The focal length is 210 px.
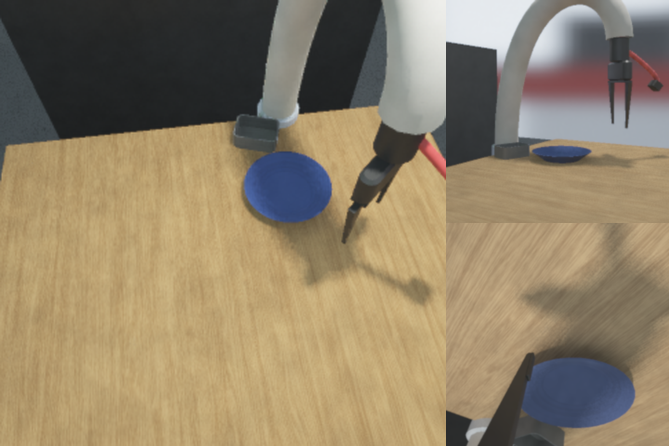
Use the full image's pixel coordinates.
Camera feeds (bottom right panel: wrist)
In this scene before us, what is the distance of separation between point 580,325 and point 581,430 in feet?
0.837

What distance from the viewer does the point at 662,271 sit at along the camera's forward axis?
0.639 ft

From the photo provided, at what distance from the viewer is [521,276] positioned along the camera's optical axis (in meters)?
0.215

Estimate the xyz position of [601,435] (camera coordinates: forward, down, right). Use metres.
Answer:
(0.419, 0.199, 0.087)

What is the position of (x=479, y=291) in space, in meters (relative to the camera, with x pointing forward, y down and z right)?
(0.232, -0.045, -0.080)

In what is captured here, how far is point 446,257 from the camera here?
8.31 inches

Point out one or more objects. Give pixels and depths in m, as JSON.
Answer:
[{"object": "plate", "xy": [577, 393], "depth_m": 0.328}, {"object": "tray", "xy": [536, 441], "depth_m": 0.434}]

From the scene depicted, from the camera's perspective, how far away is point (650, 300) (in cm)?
21.7

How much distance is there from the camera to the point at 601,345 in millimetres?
265

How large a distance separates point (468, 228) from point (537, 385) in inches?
8.36

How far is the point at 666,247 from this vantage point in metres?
0.180

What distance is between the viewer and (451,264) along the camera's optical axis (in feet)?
0.705

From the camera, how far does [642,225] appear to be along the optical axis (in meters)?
0.172
